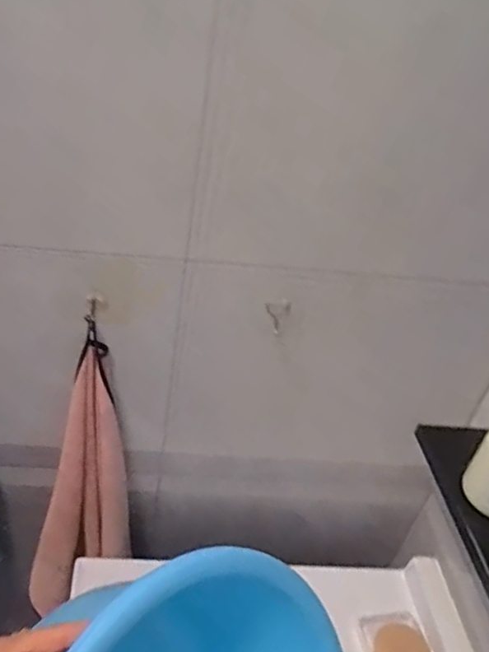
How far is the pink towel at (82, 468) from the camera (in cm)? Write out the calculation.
Edges: (96, 351), (37, 614)
Real size ≈ 35.1 cm
Size in the image = √((96 - 37)² + (614 - 351)²) = 270 px
Focal length ≈ 590 px
Distance from the camera = focal length × real size / size in the image = 590 × 35.1 / 270 = 76.7 cm
